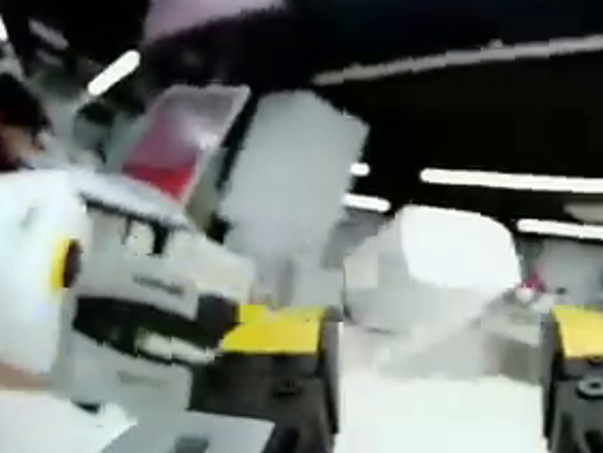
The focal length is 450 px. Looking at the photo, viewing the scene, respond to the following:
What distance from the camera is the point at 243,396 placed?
8.0cm

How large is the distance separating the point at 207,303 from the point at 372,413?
1.601 feet

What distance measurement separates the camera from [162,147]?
2.811 feet

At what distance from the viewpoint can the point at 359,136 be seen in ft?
17.205

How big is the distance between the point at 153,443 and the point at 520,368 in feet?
10.500

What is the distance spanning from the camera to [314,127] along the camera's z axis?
16.979 feet

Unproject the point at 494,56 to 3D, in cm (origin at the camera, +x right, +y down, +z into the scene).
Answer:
(137.6, -121.5, 291.0)

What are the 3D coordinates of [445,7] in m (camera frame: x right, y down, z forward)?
(0.999, -1.579, 2.900)

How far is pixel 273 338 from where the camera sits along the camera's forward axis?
0.100 meters

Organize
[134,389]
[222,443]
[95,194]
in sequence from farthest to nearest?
[95,194] → [134,389] → [222,443]

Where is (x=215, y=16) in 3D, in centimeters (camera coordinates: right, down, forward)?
(-17.3, -36.2, 75.9)

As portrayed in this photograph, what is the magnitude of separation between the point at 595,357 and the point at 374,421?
0.574 m

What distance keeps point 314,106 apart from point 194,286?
520.6 centimetres

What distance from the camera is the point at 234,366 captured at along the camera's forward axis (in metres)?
0.089

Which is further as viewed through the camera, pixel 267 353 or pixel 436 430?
pixel 436 430

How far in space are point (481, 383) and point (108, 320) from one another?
0.948 m

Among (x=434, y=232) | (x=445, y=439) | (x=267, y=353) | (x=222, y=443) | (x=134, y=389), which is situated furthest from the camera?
(x=445, y=439)

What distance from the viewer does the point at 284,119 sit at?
5.172 metres

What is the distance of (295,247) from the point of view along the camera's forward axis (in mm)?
4822

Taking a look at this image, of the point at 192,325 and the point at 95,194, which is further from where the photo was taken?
the point at 95,194

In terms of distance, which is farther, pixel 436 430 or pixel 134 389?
pixel 436 430

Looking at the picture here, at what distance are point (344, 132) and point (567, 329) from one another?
5278 mm

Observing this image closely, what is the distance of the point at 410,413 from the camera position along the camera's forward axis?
661 millimetres
